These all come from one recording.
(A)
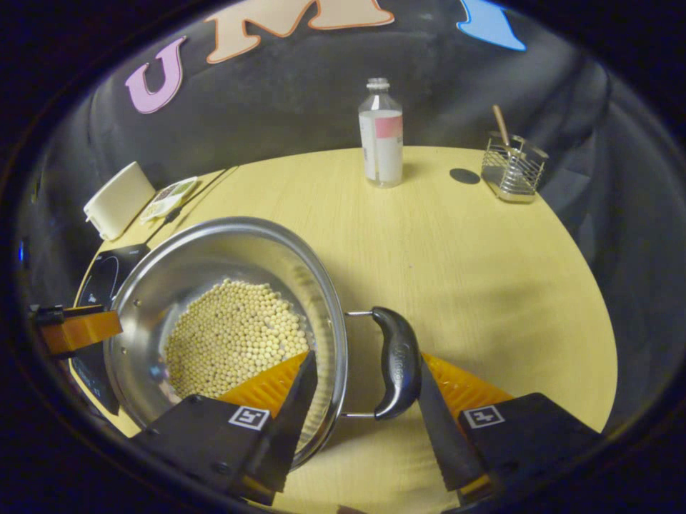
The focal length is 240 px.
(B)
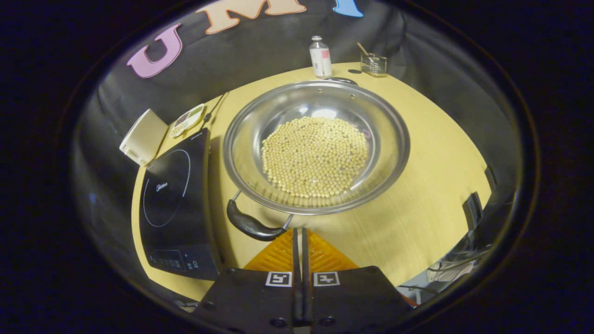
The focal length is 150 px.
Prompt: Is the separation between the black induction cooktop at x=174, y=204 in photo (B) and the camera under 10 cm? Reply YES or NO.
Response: NO

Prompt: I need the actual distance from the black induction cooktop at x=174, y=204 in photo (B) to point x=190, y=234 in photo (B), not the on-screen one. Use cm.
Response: 7.8

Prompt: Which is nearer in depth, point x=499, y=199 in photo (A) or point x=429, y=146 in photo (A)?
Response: point x=499, y=199 in photo (A)

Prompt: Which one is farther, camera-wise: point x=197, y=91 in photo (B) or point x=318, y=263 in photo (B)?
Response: point x=197, y=91 in photo (B)

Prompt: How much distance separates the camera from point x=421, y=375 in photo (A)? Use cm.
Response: 10.9

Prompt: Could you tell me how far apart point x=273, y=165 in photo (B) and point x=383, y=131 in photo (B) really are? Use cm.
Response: 19.1

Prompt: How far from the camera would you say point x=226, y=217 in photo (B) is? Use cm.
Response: 22.0

